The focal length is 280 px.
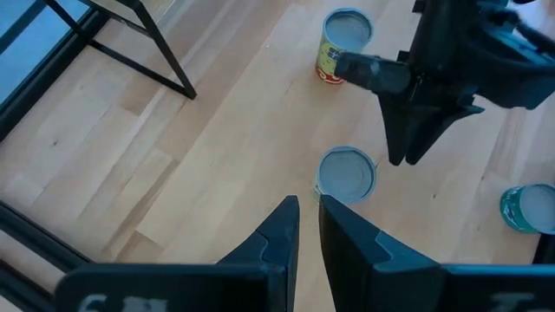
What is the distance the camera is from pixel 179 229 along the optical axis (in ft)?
1.209

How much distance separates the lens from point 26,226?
1.157ft

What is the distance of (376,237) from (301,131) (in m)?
0.341

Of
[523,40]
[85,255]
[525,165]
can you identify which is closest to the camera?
[523,40]

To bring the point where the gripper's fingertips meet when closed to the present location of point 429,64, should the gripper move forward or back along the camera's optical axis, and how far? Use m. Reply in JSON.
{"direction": "forward", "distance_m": 0.113}

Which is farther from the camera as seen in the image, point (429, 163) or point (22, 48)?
point (22, 48)

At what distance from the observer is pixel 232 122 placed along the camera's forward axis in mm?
408

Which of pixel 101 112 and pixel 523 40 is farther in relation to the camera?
pixel 101 112

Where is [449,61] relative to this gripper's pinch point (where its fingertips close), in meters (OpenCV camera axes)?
(0.122, -0.095, 0.107)

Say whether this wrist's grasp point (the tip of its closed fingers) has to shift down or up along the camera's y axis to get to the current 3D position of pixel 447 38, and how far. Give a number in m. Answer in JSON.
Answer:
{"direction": "up", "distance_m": 0.111}

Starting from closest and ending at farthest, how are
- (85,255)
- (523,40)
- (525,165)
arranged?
(523,40), (85,255), (525,165)

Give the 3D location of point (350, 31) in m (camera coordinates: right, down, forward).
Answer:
(0.091, -0.163, 0.357)

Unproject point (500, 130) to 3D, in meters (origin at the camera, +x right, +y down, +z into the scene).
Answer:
(0.326, -0.042, 0.409)

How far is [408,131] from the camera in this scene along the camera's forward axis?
0.256 metres

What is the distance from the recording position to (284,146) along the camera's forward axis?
40.0cm

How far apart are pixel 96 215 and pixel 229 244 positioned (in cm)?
18.3

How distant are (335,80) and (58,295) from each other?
0.415m

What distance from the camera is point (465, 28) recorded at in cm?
20.5

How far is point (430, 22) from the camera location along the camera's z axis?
0.215m

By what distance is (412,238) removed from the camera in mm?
368

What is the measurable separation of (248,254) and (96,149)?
0.419 m

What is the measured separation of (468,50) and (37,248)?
0.500 metres

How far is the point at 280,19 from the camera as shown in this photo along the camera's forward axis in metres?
0.455

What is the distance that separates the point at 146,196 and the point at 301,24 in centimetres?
35.2

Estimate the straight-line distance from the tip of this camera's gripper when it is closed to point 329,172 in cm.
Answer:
20.1

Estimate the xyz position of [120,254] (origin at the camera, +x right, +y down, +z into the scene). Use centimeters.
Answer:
(-20.6, 12.3, 35.9)

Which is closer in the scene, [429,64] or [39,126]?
[429,64]
